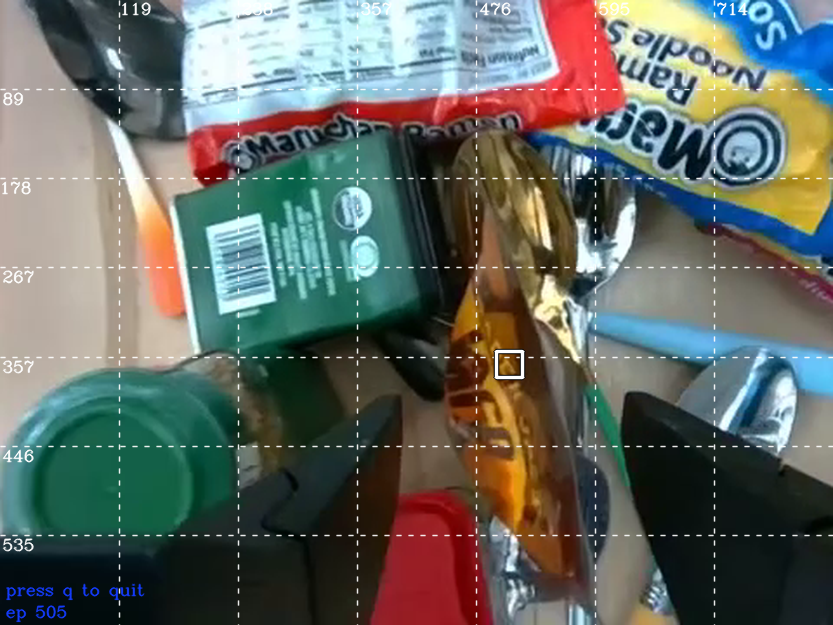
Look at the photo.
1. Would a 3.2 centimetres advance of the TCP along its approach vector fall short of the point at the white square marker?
yes
